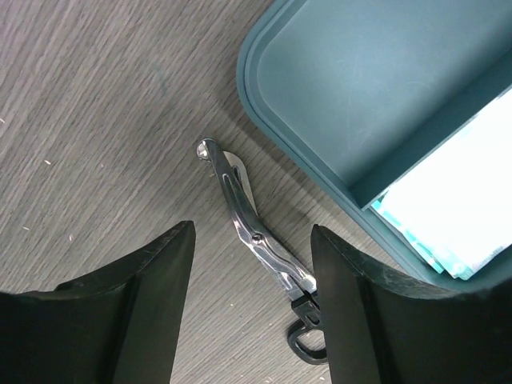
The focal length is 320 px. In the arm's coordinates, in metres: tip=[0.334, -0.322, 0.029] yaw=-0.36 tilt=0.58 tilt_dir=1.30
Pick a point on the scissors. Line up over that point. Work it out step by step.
Scissors: pixel (292, 276)
Where the gripper would land: (252, 222)
Gap right in the picture ≈ 0.022 m
Gap up in the picture ≈ -0.032 m
Picture right, in the arm's axes = (cos(yaw), sin(yaw)) = (cos(-0.36), sin(-0.36)) = (0.936, -0.352)
Picture up, in the arm's axes = (-sin(yaw), cos(yaw)) = (0.352, 0.936)
Move = gap right × picture right + gap up × picture up = 0.022 × (0.936, -0.352) + (-0.032) × (0.352, 0.936) = (0.009, -0.038) m
Target = tip + move = (0.334, -0.322) + (0.009, -0.038) = (0.343, -0.360) m
Distance to move = √(0.009² + (-0.038)²) = 0.039 m
Lined up before the move (within 0.02 m)? 0.039 ≥ 0.02, so no
